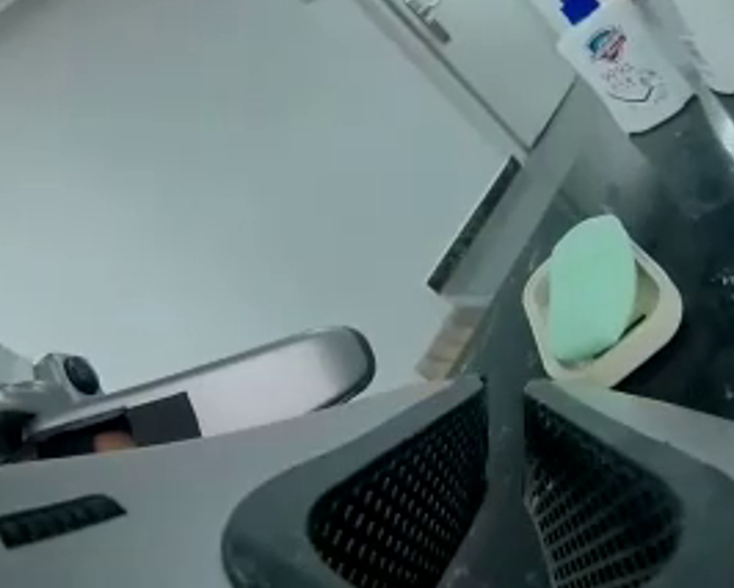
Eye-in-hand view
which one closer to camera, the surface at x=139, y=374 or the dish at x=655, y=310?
dish at x=655, y=310
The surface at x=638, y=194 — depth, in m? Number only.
0.25
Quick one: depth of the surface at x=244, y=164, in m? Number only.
1.75
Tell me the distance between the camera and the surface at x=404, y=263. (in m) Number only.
1.95
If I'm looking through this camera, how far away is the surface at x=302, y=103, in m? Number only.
1.80
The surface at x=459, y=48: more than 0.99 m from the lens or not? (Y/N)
Y
